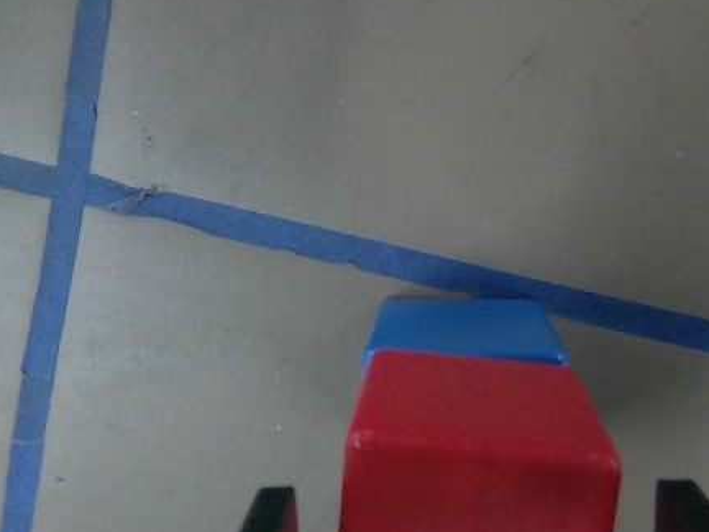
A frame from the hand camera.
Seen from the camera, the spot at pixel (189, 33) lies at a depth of 0.221 m.
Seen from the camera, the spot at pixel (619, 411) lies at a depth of 0.230 m.
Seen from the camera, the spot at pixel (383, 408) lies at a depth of 0.149 m.
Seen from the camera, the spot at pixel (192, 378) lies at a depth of 0.243 m.
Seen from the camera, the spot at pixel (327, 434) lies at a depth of 0.242 m.
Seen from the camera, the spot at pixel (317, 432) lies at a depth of 0.242 m.
